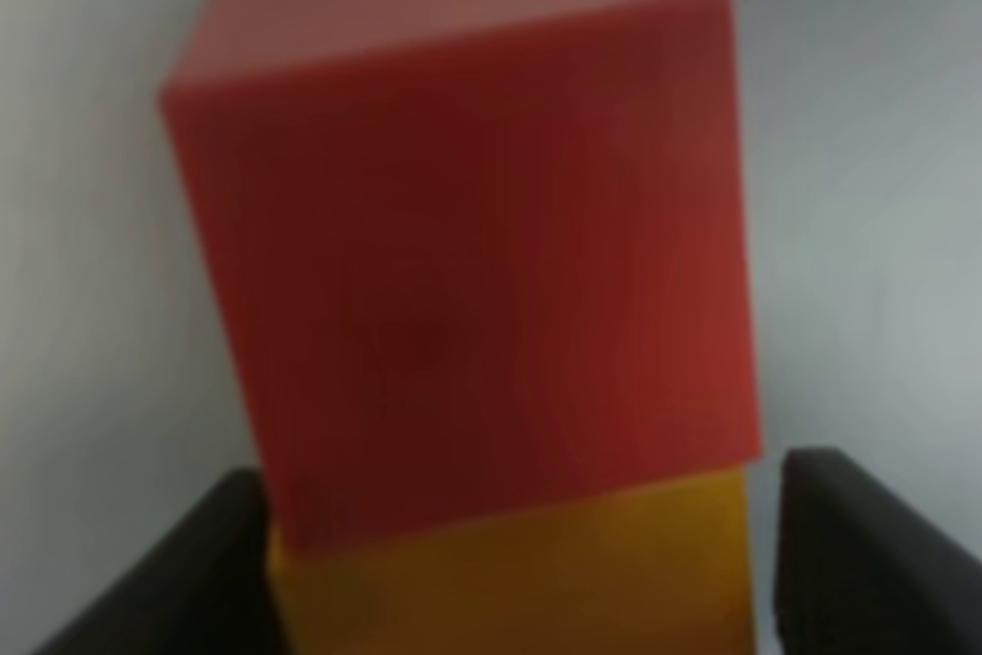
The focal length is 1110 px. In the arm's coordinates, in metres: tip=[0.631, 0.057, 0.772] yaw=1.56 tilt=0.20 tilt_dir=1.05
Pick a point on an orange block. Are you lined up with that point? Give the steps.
Orange block: at (511, 572)
Where the gripper would land: (522, 522)
Gap right in the image ≈ -0.004 m
Gap up in the image ≈ 0.006 m, after correcting for the viewing angle (in raw pixels, the point is below the landing spot)
Image right, in the arm's axes = (cos(yaw), sin(yaw)) = (cos(1.56), sin(1.56)) = (0.011, 1.000)
Image up, in the arm's axes = (-sin(yaw), cos(yaw)) = (-1.000, 0.011)
Move = gap right × image right + gap up × image up = -0.004 × (0.011, 1.000) + 0.006 × (-1.000, 0.011) = (-0.006, -0.004) m
Target = tip + move = (0.631, 0.057) + (-0.006, -0.004) = (0.625, 0.053) m
Length of the move = √((-0.006)² + (-0.004)²) = 0.007 m
Lined up (within 0.02 m)? 0.007 < 0.02, so yes
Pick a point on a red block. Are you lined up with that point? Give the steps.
Red block: at (466, 232)
Where the gripper would land: (522, 522)
Gap right in the image ≈ -0.007 m
Gap up in the image ≈ 0.043 m
Image right, in the arm's axes = (cos(yaw), sin(yaw)) = (cos(1.56), sin(1.56)) = (0.011, 1.000)
Image up, in the arm's axes = (-sin(yaw), cos(yaw)) = (-1.000, 0.011)
Move = gap right × image right + gap up × image up = -0.007 × (0.011, 1.000) + 0.043 × (-1.000, 0.011) = (-0.043, -0.007) m
Target = tip + move = (0.631, 0.057) + (-0.043, -0.007) = (0.588, 0.050) m
Length of the move = √((-0.043)² + (-0.007)²) = 0.044 m
Lined up (within 0.02 m)? 0.044 ≥ 0.02, so no
